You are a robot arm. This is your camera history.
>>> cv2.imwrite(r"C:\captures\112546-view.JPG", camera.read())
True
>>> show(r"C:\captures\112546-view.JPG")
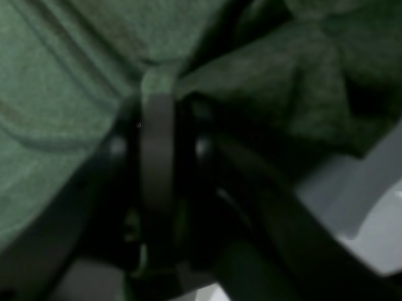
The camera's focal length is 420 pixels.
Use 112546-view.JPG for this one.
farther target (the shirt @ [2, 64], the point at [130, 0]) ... the shirt @ [2, 64]
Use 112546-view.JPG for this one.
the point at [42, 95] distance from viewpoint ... 257 millimeters
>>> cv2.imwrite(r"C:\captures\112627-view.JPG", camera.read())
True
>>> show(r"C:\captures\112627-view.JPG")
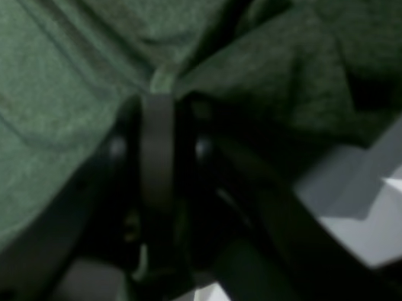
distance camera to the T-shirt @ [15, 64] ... 256 millimeters
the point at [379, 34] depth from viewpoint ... 118 millimeters
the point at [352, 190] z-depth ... 140 millimeters
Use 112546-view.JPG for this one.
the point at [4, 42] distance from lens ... 290 millimeters
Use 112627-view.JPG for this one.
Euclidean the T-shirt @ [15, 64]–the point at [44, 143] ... 60 millimeters
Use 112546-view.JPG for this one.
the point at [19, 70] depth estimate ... 277 millimeters
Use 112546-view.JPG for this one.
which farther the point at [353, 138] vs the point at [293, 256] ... the point at [353, 138]
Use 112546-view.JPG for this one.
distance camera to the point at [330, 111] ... 122 millimeters
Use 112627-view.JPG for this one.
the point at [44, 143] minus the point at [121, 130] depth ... 136 millimeters
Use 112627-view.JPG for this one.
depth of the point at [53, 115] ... 230 millimeters
